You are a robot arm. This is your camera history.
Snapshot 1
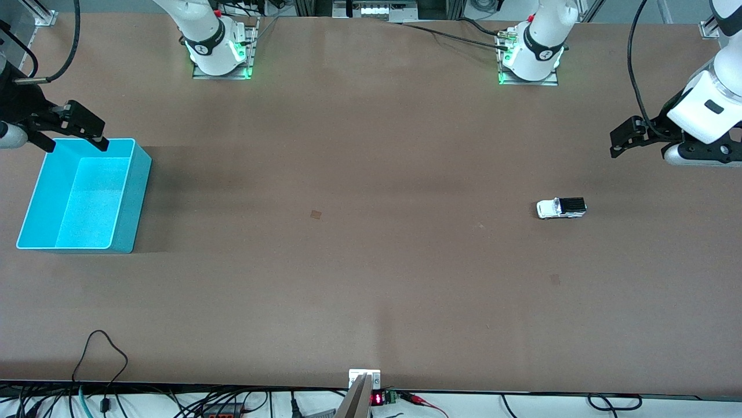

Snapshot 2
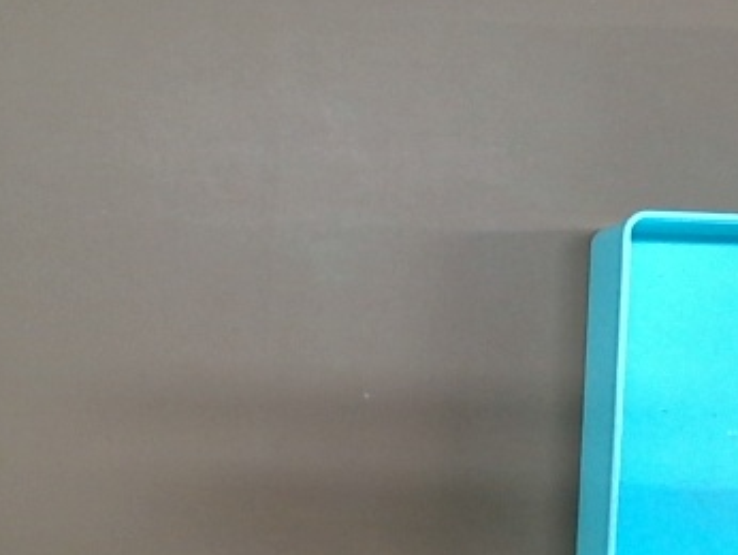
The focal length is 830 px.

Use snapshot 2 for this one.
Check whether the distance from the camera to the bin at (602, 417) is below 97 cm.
Yes
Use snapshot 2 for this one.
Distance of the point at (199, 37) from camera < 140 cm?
Yes
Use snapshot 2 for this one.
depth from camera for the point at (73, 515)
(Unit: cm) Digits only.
61.5
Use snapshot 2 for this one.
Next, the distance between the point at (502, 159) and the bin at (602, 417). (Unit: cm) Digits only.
19.8
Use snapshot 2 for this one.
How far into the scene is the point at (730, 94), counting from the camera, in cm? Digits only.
61.8
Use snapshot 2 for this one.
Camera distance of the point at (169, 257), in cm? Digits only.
61.1
